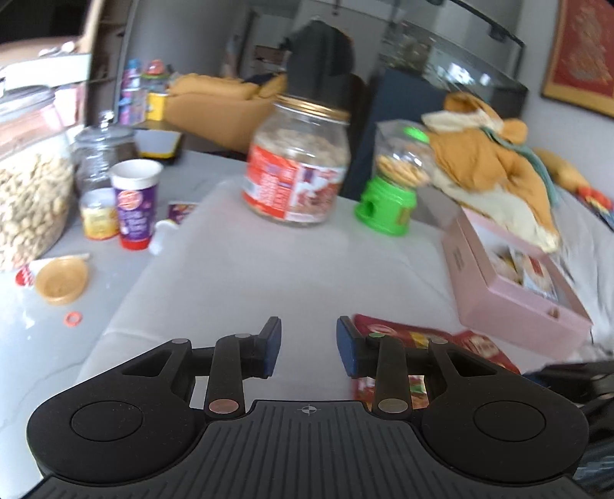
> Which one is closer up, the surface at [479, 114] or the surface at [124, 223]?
surface at [124, 223]
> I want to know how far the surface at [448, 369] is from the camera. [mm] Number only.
73
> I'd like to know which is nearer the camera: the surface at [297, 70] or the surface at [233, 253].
surface at [233, 253]
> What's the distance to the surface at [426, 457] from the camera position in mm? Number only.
42
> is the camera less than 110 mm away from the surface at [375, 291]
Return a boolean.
false
